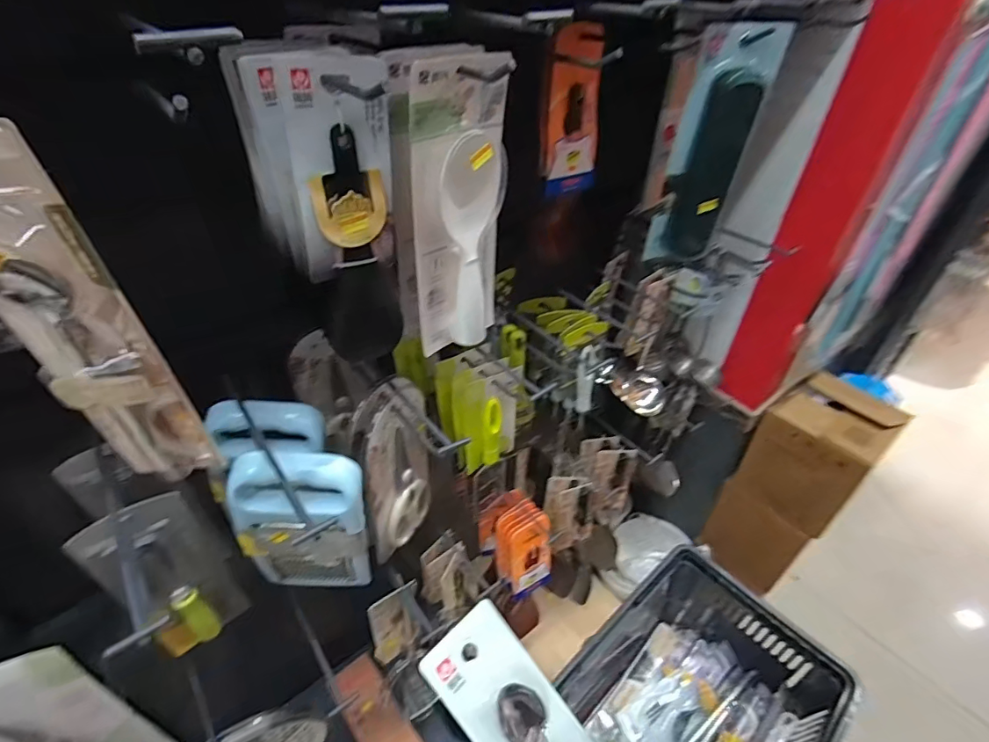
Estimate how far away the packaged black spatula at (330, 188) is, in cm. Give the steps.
Edge pixels: (328, 53), (372, 361)
Real size parallel to the image plane ≈ 25.1 cm
Size in pixels = √((372 - 328)² + (361 - 53)²) = 311 px
Focal length ≈ 500 px
Depth = focal length × real size / size in pixels = 500 × 25.1 / 311 = 40.4 cm
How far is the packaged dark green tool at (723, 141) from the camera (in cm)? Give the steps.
Edge pixels: (752, 21), (659, 262)
Real size parallel to the image plane ≈ 31.8 cm
Size in pixels = √((752 - 659)² + (262 - 21)²) = 258 px
Depth = focal length × real size / size in pixels = 500 × 31.8 / 258 = 61.6 cm
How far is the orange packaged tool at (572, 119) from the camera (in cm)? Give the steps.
Edge pixels: (576, 21), (564, 196)
Real size parallel to the image plane ≈ 20.4 cm
Size in pixels = √((576 - 564)² + (196 - 21)²) = 175 px
Depth = focal length × real size / size in pixels = 500 × 20.4 / 175 = 58.3 cm
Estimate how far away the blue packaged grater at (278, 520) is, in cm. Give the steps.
Edge pixels: (229, 517), (366, 517)
Real size parallel to the image plane ≈ 15.2 cm
Size in pixels = 366 - 229 = 137 px
Depth = focal length × real size / size in pixels = 500 × 15.2 / 137 = 55.5 cm
